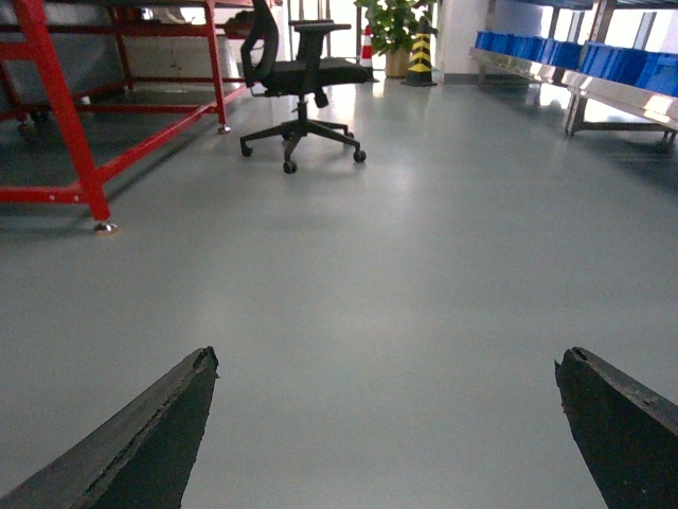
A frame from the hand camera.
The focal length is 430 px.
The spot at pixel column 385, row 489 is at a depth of 0.68m.
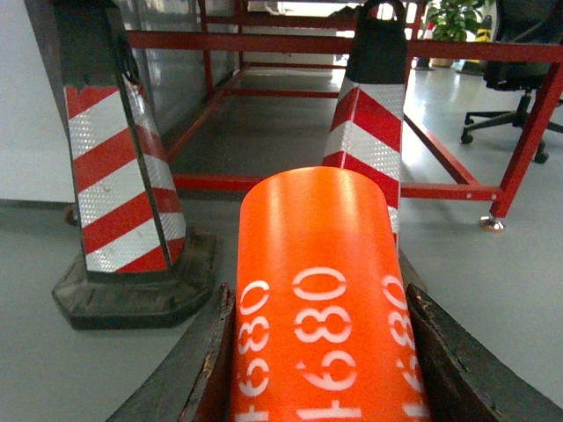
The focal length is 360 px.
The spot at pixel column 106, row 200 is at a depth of 0.73m.
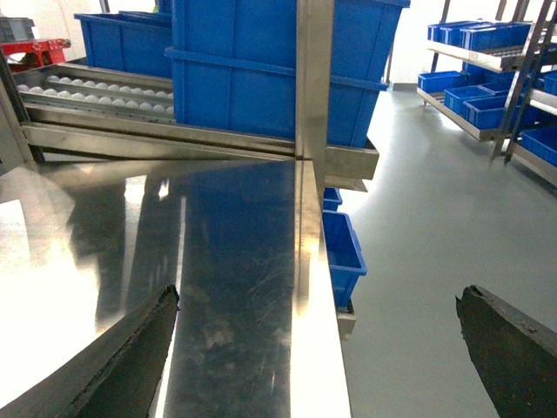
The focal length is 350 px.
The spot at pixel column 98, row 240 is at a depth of 0.49m.
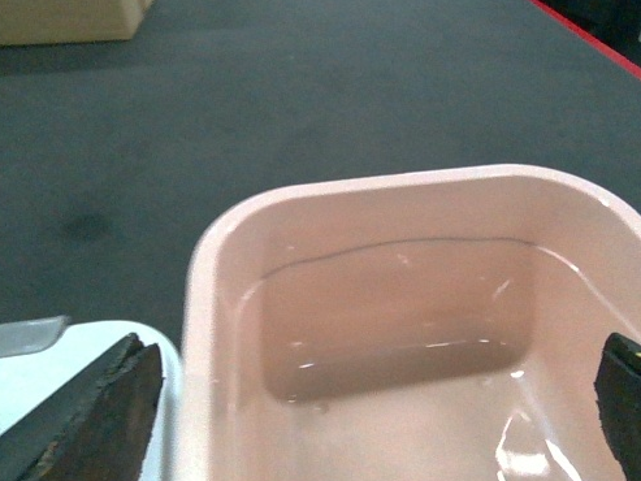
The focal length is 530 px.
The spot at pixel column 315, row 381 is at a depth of 0.35m.
